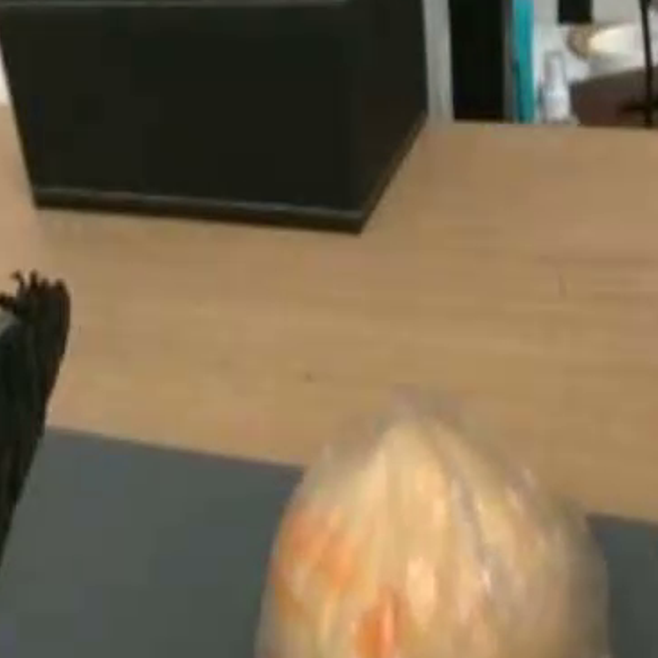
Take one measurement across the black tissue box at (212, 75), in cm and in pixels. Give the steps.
Actual span: about 22.1 cm
Opposite edges: (10, 85), (424, 66)
Apparent span = sqrt((424 - 10)^2 + (85 - 66)^2) = 414 px
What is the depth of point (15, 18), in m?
0.441
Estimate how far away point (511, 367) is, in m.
0.333
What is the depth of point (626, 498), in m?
0.276
